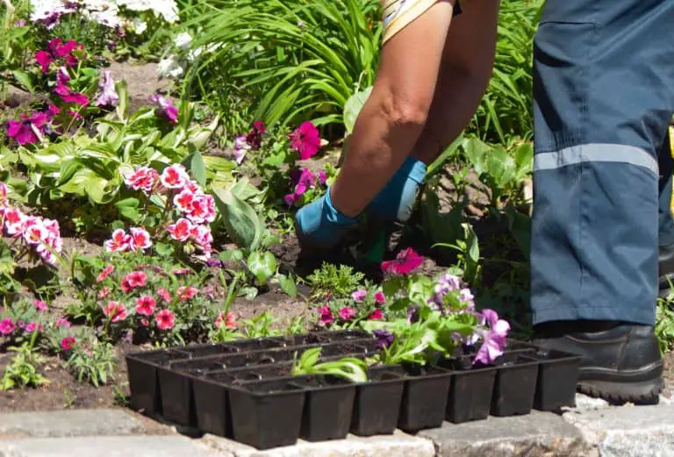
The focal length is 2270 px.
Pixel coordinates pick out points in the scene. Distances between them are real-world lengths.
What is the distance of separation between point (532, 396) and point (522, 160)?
3163 mm

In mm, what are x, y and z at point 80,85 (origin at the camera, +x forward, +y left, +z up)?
(9133, 1033, 576)

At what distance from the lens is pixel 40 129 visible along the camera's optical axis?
27.2ft

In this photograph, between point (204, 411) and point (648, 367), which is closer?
point (204, 411)

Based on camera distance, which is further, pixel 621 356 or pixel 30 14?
pixel 30 14

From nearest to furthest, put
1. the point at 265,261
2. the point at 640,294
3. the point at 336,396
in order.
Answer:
1. the point at 336,396
2. the point at 640,294
3. the point at 265,261

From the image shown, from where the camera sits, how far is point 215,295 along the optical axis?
6898 millimetres

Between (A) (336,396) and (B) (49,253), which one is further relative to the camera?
(B) (49,253)

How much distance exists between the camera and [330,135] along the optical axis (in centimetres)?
955

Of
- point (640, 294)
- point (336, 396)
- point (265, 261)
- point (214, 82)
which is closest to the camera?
point (336, 396)

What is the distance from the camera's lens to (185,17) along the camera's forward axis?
36.9 feet

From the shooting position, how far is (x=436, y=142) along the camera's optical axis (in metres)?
7.49

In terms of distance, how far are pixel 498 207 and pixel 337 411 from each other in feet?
12.7

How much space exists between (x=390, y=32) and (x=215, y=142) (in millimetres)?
3416

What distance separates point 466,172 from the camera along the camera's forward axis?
8.76 metres

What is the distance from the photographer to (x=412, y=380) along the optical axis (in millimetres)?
5117

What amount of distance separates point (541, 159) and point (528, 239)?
145 centimetres

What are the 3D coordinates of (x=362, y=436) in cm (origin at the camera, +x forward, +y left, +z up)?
(503, -6, -46)

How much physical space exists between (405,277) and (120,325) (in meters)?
0.80

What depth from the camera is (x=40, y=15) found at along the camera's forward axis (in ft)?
31.9

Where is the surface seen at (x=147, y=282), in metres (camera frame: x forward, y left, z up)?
(6.16, 0.51, -0.15)

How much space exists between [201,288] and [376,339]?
0.99m

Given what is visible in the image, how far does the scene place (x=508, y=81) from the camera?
9461mm
